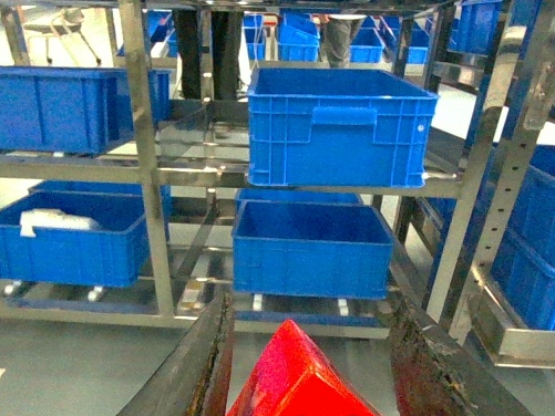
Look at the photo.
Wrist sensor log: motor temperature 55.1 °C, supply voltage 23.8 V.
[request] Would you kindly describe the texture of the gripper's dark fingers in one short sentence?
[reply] The dark fingers have a ribbed, ridged texture.
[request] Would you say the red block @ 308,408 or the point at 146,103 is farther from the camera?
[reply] The point at 146,103.
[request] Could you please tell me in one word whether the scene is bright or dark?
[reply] Bright
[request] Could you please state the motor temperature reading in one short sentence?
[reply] The motor temperature is 55.1 °C.
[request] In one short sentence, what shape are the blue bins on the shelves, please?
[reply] The blue bins are rectangular and box-shaped.
